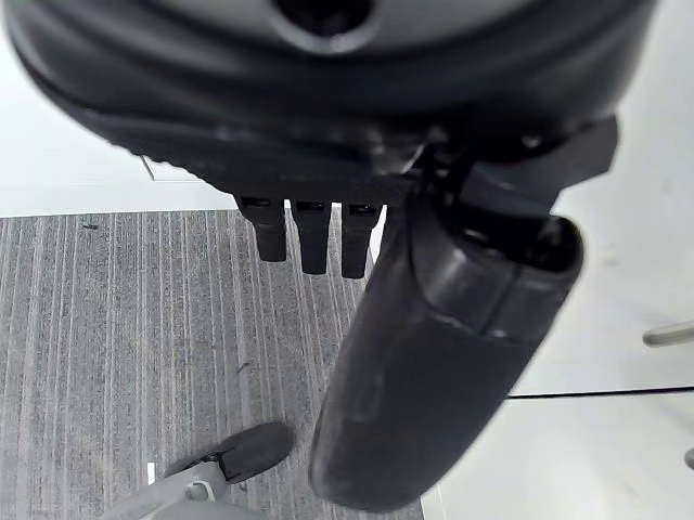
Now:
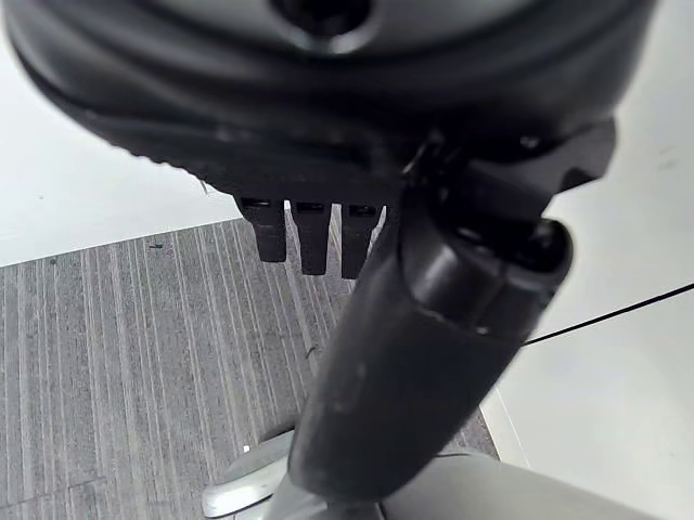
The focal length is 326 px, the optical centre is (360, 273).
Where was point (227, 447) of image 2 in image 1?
[129, 462]
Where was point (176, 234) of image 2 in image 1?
[115, 217]
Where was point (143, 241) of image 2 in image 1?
[77, 218]
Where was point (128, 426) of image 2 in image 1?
[22, 423]
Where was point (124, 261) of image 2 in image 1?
[51, 238]
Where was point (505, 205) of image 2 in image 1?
on the gripper
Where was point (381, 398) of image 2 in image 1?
on the gripper
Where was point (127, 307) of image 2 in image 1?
[44, 289]
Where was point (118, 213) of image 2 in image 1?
[49, 186]
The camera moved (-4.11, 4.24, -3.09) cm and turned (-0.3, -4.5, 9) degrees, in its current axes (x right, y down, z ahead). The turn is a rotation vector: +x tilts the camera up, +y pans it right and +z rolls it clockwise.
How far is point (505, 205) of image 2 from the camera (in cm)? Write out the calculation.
In image 1: it moves with the camera, so can't triangulate
Estimated depth ≈ 5.6 cm
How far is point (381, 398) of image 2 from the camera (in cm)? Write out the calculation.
In image 1: it moves with the camera, so can't triangulate
Estimated depth ≈ 6.5 cm
